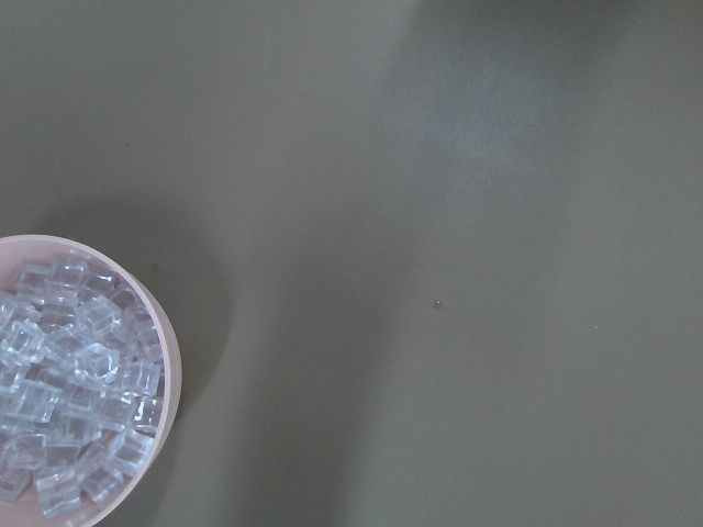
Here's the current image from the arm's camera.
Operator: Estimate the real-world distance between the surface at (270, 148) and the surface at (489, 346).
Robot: 24.6 centimeters.
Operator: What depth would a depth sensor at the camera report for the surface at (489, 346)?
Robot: 40.5 centimeters.
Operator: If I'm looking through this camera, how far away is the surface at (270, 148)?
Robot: 43.7 centimeters.
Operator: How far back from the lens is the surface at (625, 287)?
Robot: 40.4 centimeters.
